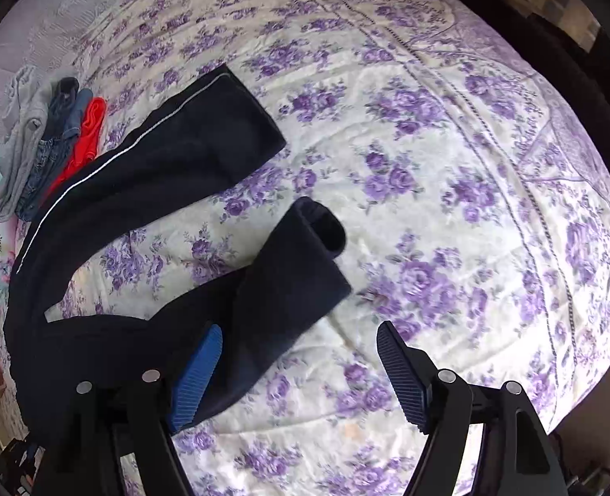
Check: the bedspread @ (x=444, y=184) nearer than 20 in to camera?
yes
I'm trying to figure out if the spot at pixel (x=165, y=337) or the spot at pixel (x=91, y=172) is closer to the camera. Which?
the spot at pixel (x=165, y=337)
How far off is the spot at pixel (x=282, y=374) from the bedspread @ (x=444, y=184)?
7.4 in
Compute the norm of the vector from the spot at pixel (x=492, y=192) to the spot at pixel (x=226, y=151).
8.9 in
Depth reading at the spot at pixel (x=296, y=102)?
8.3 in
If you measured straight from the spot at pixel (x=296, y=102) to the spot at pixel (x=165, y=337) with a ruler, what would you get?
9.4 in
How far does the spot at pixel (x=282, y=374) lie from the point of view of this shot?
6.7 in
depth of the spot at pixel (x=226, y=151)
7.8 in
